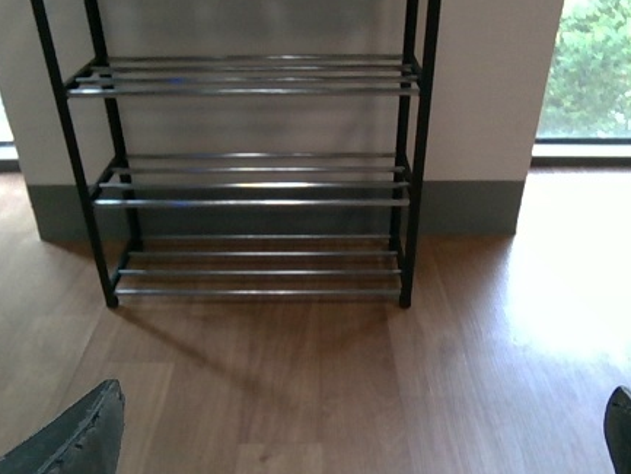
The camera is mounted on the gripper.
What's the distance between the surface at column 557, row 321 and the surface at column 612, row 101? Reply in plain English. The straight-line distance between the surface at column 557, row 321 and the surface at column 612, row 101 is 837 millimeters.
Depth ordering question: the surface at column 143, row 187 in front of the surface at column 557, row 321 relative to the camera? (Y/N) N.
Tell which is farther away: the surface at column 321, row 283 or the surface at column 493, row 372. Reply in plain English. Of the surface at column 321, row 283 and the surface at column 493, row 372, the one sitting further away is the surface at column 321, row 283.
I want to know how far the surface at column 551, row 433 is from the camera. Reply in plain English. The z-distance from the camera to the surface at column 551, row 433 is 759 millimeters.
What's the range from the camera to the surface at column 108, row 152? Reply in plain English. Measured from the camera, the surface at column 108, row 152 is 1183 millimeters away.
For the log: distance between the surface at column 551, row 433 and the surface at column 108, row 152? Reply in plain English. Measured point to point, the surface at column 551, row 433 and the surface at column 108, row 152 are 953 millimeters apart.
